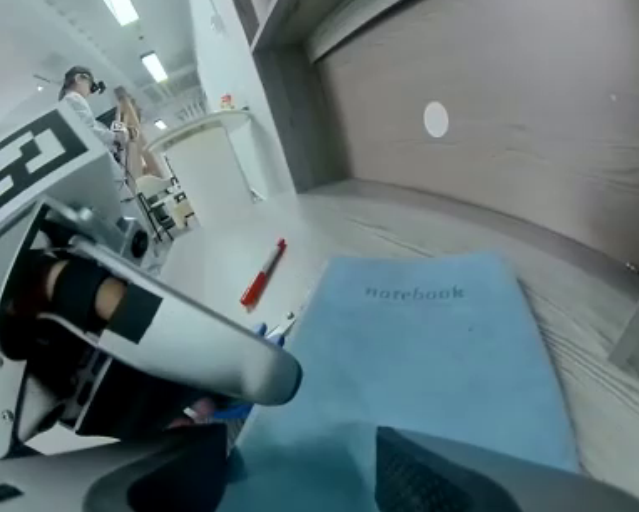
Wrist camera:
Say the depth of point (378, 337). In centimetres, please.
15.2cm
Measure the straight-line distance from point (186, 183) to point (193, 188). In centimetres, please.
3.9cm
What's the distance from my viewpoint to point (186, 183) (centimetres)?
105.7cm
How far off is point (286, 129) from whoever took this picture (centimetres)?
54.9cm
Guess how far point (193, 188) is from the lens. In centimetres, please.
106.5cm
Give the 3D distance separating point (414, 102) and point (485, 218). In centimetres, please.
20.1cm
